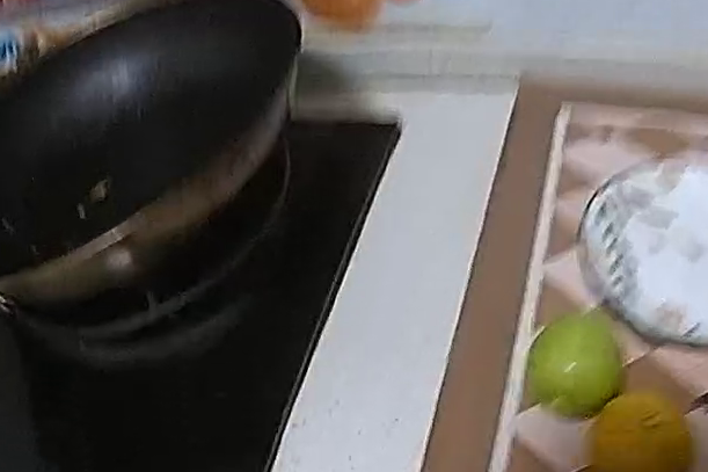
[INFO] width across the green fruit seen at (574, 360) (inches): 2
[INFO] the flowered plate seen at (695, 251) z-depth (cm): 48
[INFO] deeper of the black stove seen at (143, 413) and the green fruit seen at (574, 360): black stove
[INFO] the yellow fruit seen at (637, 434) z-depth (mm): 360
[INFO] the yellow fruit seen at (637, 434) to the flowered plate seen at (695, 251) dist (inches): 7
